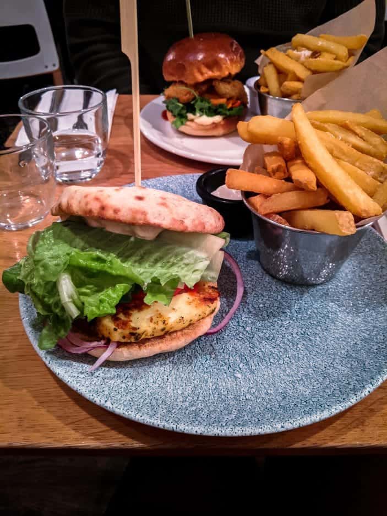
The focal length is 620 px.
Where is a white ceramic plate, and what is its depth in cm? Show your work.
Location: (190, 143)
Endpoints: (140, 120), (242, 156)
Size in pixels = √((242 - 140)² + (156 - 120)²) = 108 px
Physical size ≈ 12.4 cm
Depth = focal length · physical size / size in pixels = 620 · 12.4 / 108 = 71.2 cm
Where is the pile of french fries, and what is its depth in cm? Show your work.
Location: (305, 61)
Endpoints: (258, 82), (366, 36)
Size in pixels = √((366 - 258)² + (82 - 36)²) = 117 px
Physical size ≈ 12.0 cm
Depth = focal length · physical size / size in pixels = 620 · 12.0 / 117 = 63.6 cm
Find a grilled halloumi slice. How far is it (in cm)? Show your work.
Location: (158, 315)
Endpoints: (98, 331), (218, 298)
Size in pixels = √((218 - 98)² + (331 - 298)²) = 124 px
Physical size ≈ 8.2 cm
Depth = focal length · physical size / size in pixels = 620 · 8.2 / 124 = 41.0 cm
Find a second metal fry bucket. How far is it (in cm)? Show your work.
Location: (300, 250)
Endpoints: (255, 240), (345, 259)
Size in pixels = √((345 - 255)² + (259 - 240)²) = 92 px
Physical size ≈ 7.0 cm
Depth = focal length · physical size / size in pixels = 620 · 7.0 / 92 = 47.2 cm
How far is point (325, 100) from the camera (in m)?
0.536
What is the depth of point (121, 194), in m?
0.397
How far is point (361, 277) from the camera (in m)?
0.487
